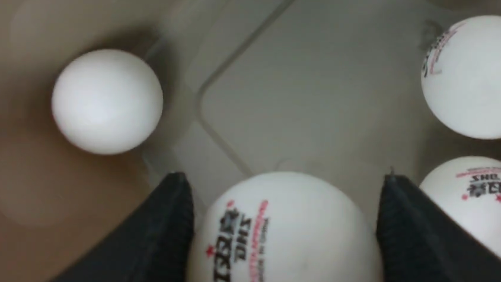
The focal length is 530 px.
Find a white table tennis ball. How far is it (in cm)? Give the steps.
Pixel: (108, 91)
Endpoints: (52, 102), (162, 102)
Size in pixels = 162 - 52 = 110 px
Actual size ≈ 3.8 cm
Depth = focal length · actual size / size in pixels = 530 · 3.8 / 110 = 18.3 cm
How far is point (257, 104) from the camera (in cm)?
21.1
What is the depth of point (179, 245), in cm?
10.0
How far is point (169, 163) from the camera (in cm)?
21.7
